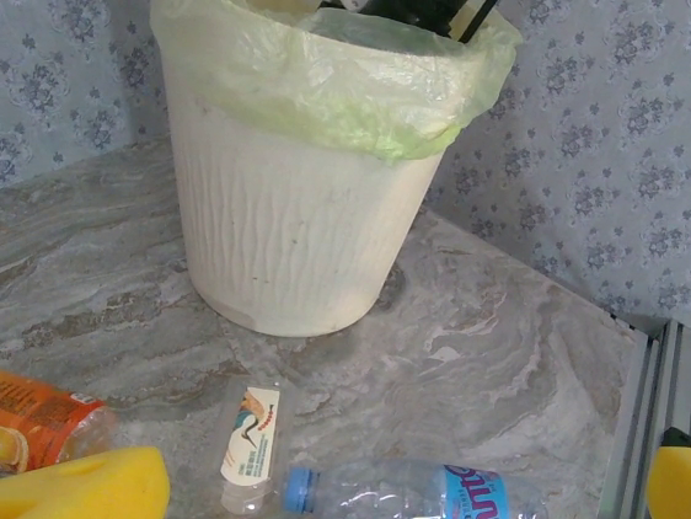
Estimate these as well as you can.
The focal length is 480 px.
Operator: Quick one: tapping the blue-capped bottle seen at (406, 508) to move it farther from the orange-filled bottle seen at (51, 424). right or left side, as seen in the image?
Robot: left
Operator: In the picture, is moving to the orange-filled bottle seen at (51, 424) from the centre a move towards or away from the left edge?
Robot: towards
